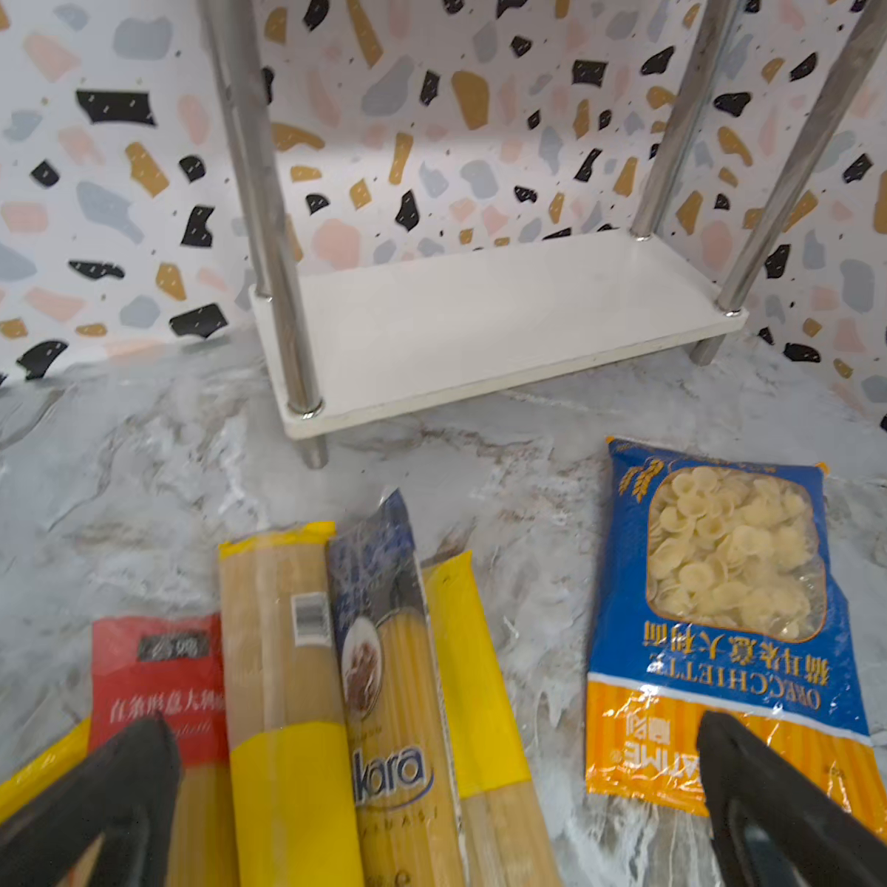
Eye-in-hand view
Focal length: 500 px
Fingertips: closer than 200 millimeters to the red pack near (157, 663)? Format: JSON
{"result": false}
